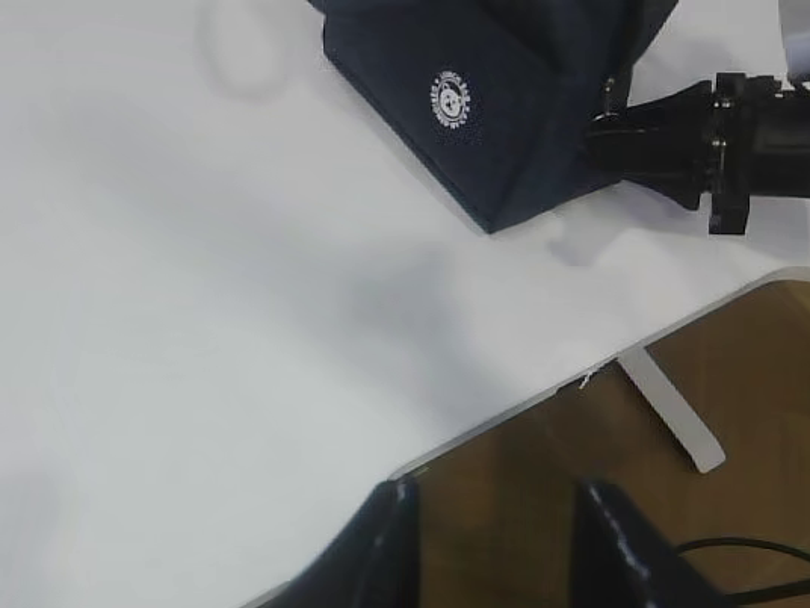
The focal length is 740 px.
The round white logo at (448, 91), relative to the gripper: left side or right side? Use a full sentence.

Relative to the end effector, the round white logo at (448, 91) falls on the left.

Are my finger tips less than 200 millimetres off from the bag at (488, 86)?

No.

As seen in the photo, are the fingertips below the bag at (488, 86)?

Yes.

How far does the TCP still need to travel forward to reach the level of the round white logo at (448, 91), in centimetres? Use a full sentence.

Looking down the gripper's axis, the fingertips are behind the round white logo at (448, 91) by 38.8 centimetres.

